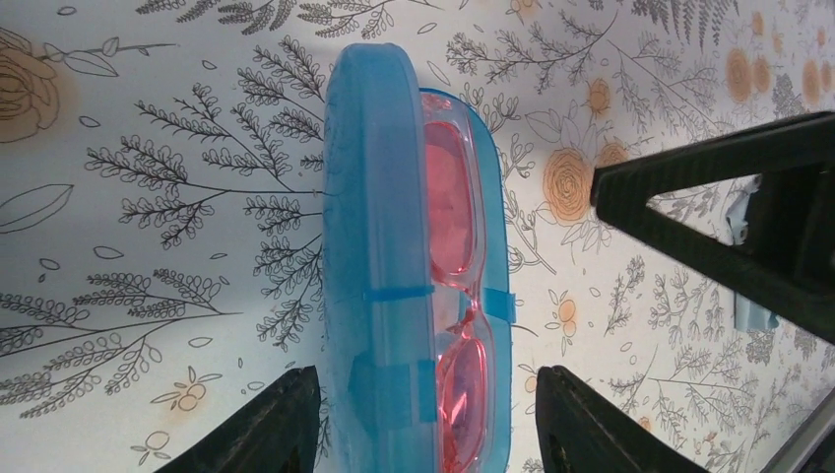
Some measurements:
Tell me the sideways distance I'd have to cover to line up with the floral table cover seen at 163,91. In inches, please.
3.2 inches to the left
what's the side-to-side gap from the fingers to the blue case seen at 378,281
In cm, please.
1.0 centimetres to the left
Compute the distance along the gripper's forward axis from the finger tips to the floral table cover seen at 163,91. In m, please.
approximately 0.062 metres
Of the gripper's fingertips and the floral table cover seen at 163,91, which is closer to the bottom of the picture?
the gripper's fingertips
